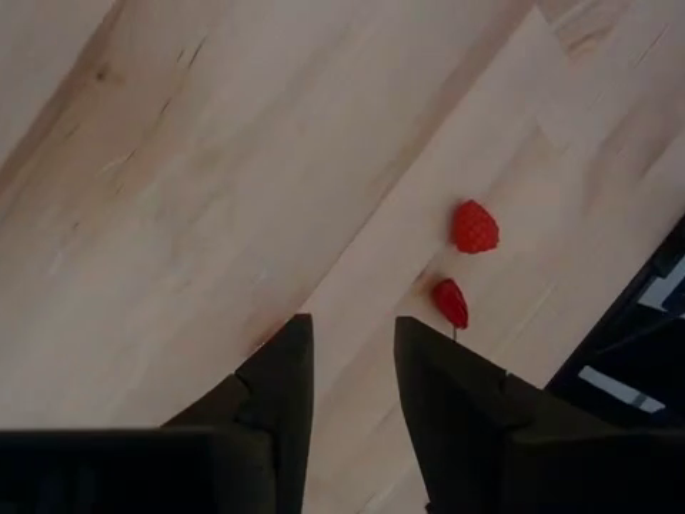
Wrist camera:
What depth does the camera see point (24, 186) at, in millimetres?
165
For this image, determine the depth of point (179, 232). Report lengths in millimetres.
195
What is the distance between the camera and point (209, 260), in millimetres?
204
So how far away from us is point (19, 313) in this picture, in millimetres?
177
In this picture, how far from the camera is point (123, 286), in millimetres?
192
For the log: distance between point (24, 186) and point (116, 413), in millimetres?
110
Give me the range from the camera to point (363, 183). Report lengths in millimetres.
224
